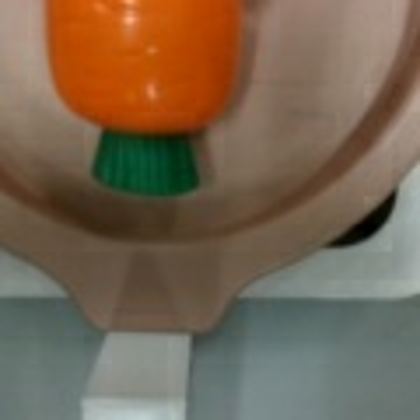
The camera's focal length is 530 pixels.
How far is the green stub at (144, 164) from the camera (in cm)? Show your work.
Actual size ≈ 1.9 cm
Opposite edges: (96, 161), (194, 168)
Apparent size = sqrt((194 - 96)^2 + (168 - 161)^2) = 98 px
Depth = focal length * actual size / apparent size = 530 * 1.9 / 98 = 10.3 cm
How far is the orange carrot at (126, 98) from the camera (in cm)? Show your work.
Actual size ≈ 2.8 cm
Opposite edges: (64, 98), (225, 98)
Apparent size = 225 - 64 = 161 px
Depth = focal length * actual size / apparent size = 530 * 2.8 / 161 = 9.2 cm
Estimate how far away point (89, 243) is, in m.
0.116
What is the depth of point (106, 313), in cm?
11.9
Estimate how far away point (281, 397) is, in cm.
18.5
